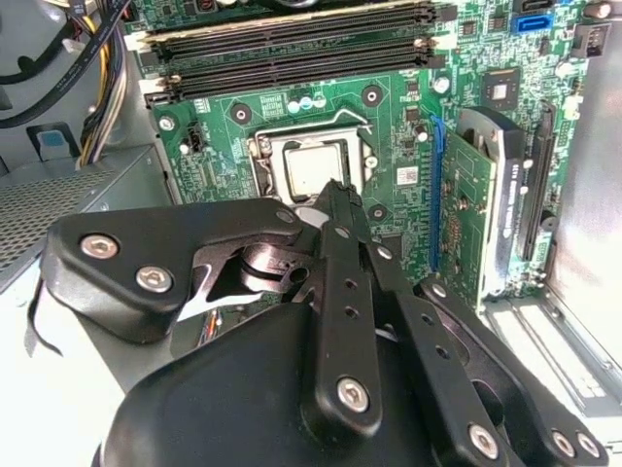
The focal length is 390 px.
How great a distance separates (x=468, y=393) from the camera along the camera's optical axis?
0.08 meters

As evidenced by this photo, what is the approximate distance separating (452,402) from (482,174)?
0.13m

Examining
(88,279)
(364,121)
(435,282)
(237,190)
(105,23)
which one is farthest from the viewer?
(237,190)

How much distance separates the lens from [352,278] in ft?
0.31

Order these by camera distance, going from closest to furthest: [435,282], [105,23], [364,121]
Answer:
[435,282], [105,23], [364,121]

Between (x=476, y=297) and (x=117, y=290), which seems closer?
(x=117, y=290)

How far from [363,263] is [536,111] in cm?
17.2

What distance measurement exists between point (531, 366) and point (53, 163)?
1.059 feet

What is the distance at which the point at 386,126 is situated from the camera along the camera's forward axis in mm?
225

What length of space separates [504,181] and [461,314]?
8.3 centimetres

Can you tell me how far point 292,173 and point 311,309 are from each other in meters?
0.15

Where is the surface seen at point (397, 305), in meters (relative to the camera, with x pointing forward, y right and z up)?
(0.096, 0.022, -0.019)

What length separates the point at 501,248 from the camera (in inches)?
7.27

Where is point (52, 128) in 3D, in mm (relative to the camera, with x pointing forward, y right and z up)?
(231, -156, 62)

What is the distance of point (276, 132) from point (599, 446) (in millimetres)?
194

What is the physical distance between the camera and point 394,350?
88 mm

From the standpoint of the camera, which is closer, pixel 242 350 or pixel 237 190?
pixel 242 350

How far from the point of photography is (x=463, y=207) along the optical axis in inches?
7.74

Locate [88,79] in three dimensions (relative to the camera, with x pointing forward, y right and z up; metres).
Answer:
(0.215, -0.125, 0.086)

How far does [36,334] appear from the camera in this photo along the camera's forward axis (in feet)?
0.26

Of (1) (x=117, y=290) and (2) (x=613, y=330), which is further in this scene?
(2) (x=613, y=330)

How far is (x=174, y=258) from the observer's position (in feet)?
0.26

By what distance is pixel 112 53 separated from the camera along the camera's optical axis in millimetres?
195
